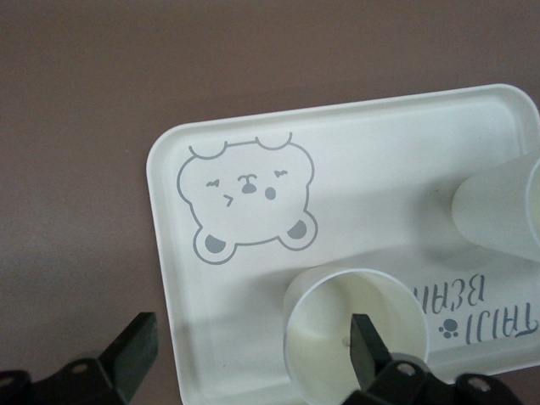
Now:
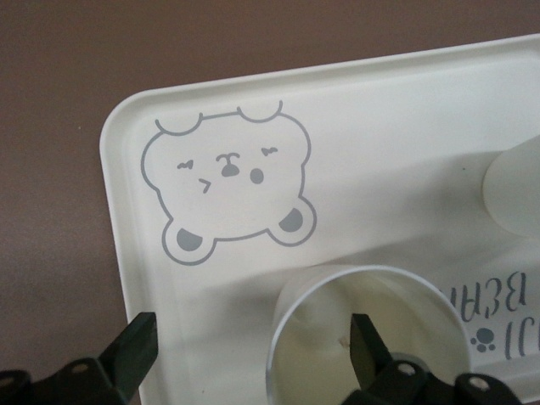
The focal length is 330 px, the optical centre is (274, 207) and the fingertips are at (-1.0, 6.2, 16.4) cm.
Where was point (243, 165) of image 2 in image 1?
[259, 184]
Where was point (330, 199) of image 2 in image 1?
[329, 213]
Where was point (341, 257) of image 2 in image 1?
[336, 260]
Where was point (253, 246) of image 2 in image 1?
[266, 250]
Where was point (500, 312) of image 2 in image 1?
[463, 306]
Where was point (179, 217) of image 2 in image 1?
[207, 226]
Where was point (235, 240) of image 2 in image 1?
[252, 245]
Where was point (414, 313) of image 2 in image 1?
[392, 305]
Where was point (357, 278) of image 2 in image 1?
[348, 278]
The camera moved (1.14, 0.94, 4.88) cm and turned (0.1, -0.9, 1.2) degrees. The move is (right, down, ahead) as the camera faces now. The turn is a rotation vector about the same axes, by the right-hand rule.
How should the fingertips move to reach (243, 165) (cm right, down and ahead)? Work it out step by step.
Same point in image 1: (259, 184)
Lens distortion: small
With the camera's turn undone = (259, 184) rotated by (-0.1, 0.9, -1.2) degrees = (264, 185)
Shift in x = 264 - 243 = 21 px
Pixels from centre = 264 - 274 = -10 px
Depth = (focal length · move right - pixels from centre · move ahead) / shift = (330 · 1.14 - (-10) · 4.88) / 21 = (376.2 - (-48.8)) / 21 = 425 / 21 = 20.2 cm
Right of the camera = (x - centre x) · depth / focal length = (243 - 274) · 20.2 / 330 = -1.9 cm
Down from the camera = (y - centre y) · depth / focal length = (165 - 207) · 20.2 / 330 = -2.6 cm
From the fingertips = (right, down, depth) - fingertips = (-1.9, -2.6, 20.2) - (-1.0, 6.2, 16.4) = (-0.9, -8.8, 3.8) cm
Between the fingers? no
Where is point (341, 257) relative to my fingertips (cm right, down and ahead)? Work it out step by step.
Same point in image 1: (336, 260)
Lens distortion: small
With the camera's turn undone = (336, 260) rotated by (-0.1, 0.9, -1.2) degrees = (343, 259)
Shift in x = 343 - 341 = 2 px, too small to triangulate
Depth by eye ≈ 20.4 cm
Right of the camera = (x - centre x) · depth / focal length = (341 - 274) · 20.4 / 330 = 4.1 cm
Down from the camera = (y - centre y) · depth / focal length = (257 - 207) · 20.4 / 330 = 3.1 cm
From the fingertips = (right, down, depth) - fingertips = (4.1, 3.1, 20.4) - (-1.0, 6.2, 16.4) = (5.1, -3.1, 4.0) cm
Between the fingers? no
